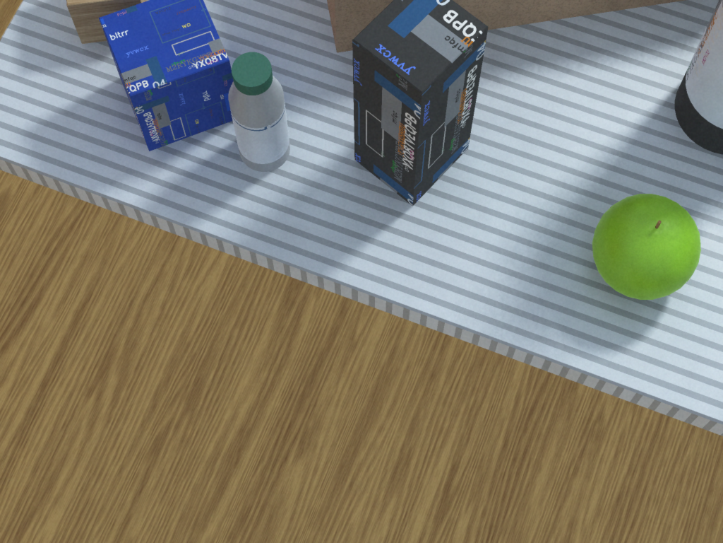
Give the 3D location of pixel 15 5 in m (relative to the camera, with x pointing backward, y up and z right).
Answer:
(-2.071, 0.440, -0.573)

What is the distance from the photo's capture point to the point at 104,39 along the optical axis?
1.094 meters

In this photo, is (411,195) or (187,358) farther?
(187,358)

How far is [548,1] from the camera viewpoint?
1072mm

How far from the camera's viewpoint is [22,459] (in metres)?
1.793

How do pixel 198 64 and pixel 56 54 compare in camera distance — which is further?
pixel 56 54

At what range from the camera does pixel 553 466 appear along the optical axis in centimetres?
178.6

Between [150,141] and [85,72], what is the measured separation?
0.329ft

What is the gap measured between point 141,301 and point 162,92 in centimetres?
93.3

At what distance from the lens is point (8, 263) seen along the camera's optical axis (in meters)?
1.903

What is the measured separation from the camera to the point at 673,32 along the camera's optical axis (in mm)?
1097

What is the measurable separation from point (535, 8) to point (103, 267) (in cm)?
100.8

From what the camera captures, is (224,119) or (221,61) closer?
(221,61)

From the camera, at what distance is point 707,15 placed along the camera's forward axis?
3.621 feet

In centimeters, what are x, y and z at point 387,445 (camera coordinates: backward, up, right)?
(-179.8, -25.0, 3.8)

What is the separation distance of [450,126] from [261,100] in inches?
5.78

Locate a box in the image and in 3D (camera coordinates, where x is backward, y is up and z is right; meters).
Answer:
[416,92], at (-0.867, 0.124, 0.038)

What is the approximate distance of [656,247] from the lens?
94.2 centimetres
